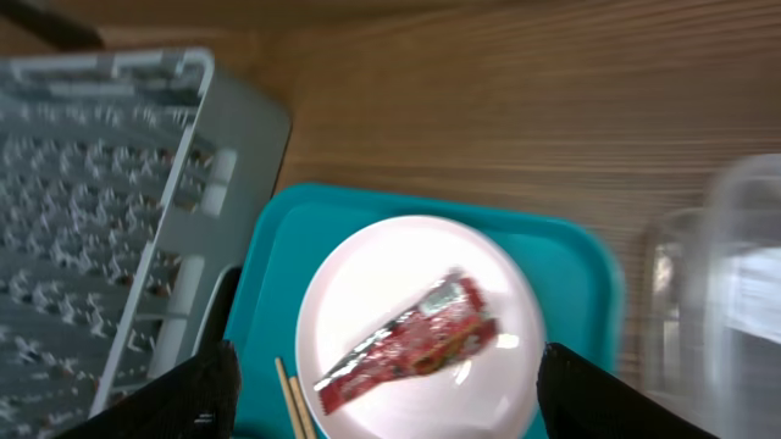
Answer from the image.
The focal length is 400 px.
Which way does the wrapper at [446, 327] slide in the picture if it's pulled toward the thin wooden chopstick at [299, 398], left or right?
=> Left.
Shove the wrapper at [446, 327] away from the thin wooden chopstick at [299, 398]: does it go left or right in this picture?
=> Right.
